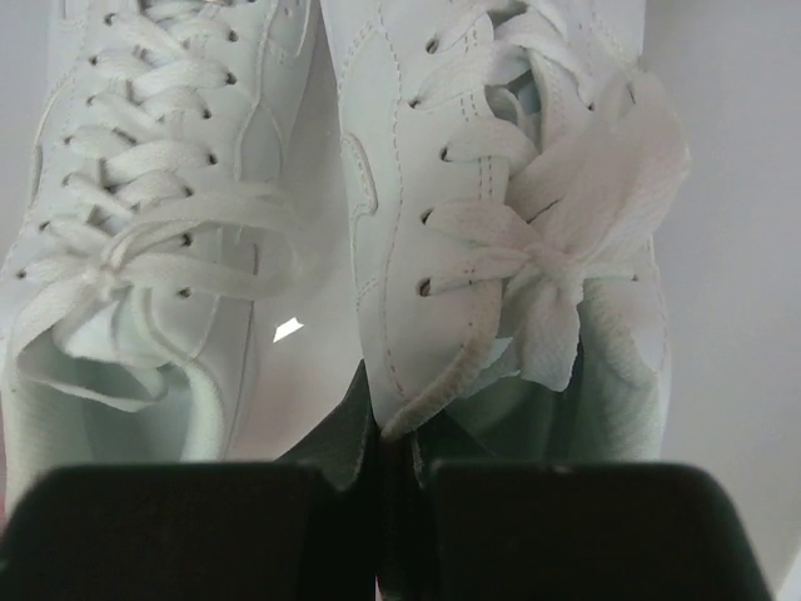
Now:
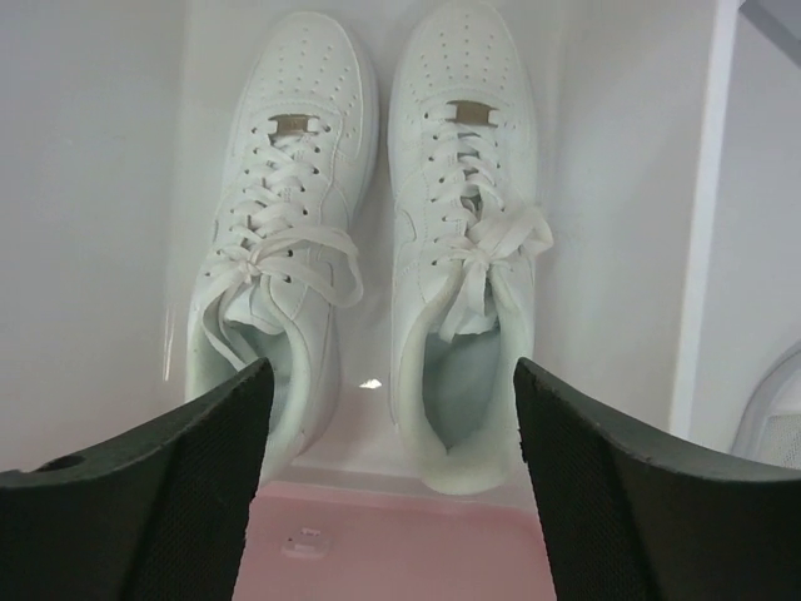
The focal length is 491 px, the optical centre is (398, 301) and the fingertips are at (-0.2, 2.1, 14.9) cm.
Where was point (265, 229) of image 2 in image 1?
[137, 192]
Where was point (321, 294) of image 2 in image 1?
[239, 299]
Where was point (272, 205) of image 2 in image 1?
[148, 144]
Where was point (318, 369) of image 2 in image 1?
[235, 404]
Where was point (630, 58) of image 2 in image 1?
out of view
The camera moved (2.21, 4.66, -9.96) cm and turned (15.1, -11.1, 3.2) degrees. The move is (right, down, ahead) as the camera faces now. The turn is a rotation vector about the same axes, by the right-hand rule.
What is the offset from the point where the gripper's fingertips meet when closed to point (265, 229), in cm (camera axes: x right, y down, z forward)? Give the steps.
Match in image 1: (137, 192)
Lens distortion: small
Corrected for the turn = (137, 192) rotated by (-15.1, 11.1, -3.2) degrees = (251, 337)
Parallax in y = 337 - 229 = 108 px
Pixels from centre = 337 - 301 = 36 px
Depth = (focal length · move down - pixels from centre · move ahead) / parallax = (491 · 4.66 - 36 · (-9.96)) / 108 = (2288.06 - (-358.56)) / 108 = 2646.62 / 108 = 24.5 cm
Right of the camera = (x - centre x) · depth / focal length = (265 - 398) · 24.5 / 491 = -6.6 cm
Down from the camera = (y - centre y) · depth / focal length = (229 - 301) · 24.5 / 491 = -3.6 cm
From the fingertips = (right, down, depth) - fingertips = (-6.6, -3.6, 24.5) - (-0.2, 2.1, 14.9) = (-6.4, -5.7, 9.6) cm
Would closing now pinch that exact spot? no
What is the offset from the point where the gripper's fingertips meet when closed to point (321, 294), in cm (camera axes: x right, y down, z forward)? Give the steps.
Match in image 1: (239, 299)
Lens distortion: small
Corrected for the turn = (239, 299) rotated by (-15.1, 11.1, -3.2) degrees = (340, 435)
Parallax in y = 435 - 294 = 141 px
Pixels from centre = 435 - 301 = 134 px
Depth = (focal length · move down - pixels from centre · move ahead) / parallax = (491 · 4.66 - 134 · (-9.96)) / 141 = (2288.06 - (-1334.64)) / 141 = 3622.7 / 141 = 25.7 cm
Right of the camera = (x - centre x) · depth / focal length = (321 - 398) · 25.7 / 491 = -4.0 cm
Down from the camera = (y - centre y) · depth / focal length = (294 - 301) · 25.7 / 491 = -0.4 cm
From the fingertips = (right, down, depth) - fingertips = (-4.0, -0.4, 25.7) - (-0.2, 2.1, 14.9) = (-3.8, -2.5, 10.8) cm
Would closing now pinch that exact spot? no
